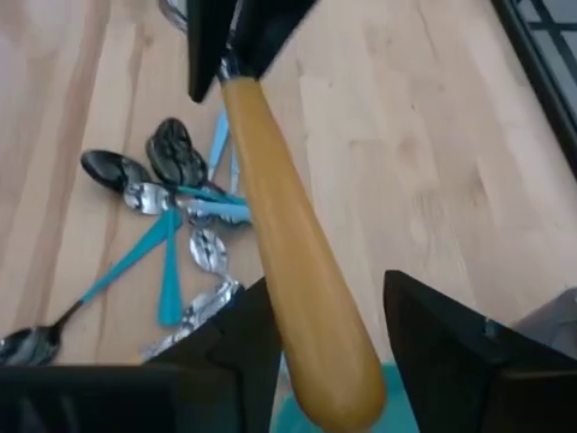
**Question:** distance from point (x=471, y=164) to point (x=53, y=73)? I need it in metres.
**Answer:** 0.484 m

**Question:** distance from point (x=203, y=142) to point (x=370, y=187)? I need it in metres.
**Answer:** 0.182 m

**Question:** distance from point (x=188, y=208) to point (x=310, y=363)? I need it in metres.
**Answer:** 0.313 m

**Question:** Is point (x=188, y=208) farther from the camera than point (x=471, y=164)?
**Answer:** Nope

